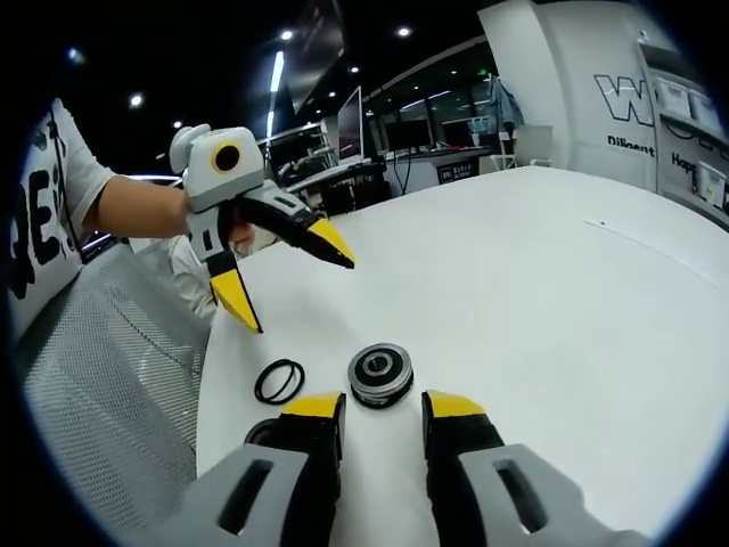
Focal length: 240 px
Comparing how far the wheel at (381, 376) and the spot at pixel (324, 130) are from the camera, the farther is the spot at pixel (324, 130).
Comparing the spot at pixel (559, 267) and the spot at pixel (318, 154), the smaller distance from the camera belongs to the spot at pixel (559, 267).
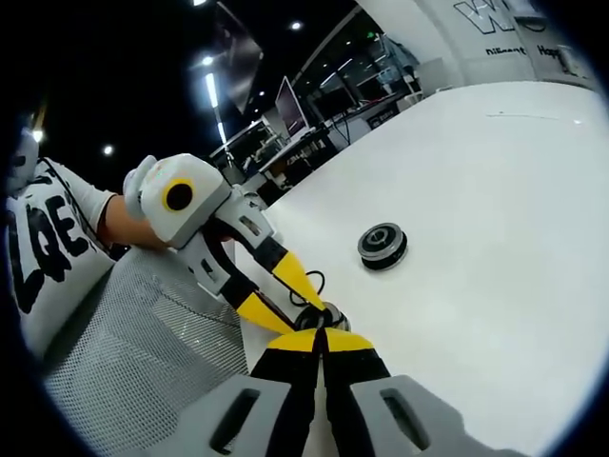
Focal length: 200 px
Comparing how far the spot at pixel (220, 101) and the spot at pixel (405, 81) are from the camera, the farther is the spot at pixel (220, 101).
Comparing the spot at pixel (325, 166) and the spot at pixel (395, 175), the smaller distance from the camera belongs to the spot at pixel (395, 175).
